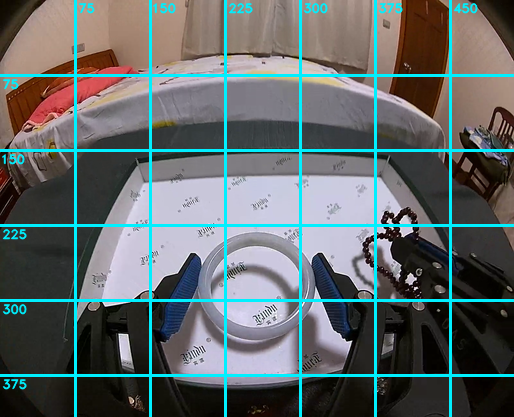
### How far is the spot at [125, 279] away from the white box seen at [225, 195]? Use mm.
Roughly 131 millimeters

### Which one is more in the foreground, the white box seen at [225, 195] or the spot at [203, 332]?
The spot at [203, 332]

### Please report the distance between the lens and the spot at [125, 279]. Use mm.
Roughly 133 millimeters

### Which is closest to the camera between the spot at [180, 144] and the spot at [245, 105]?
The spot at [180, 144]

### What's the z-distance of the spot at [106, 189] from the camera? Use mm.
Roughly 215 millimeters

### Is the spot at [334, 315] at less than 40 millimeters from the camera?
No

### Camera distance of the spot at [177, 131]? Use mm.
Roughly 369 millimeters

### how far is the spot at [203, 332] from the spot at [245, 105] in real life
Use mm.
Roughly 421 millimeters

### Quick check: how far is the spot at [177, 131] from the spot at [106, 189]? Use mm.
Roughly 208 millimeters

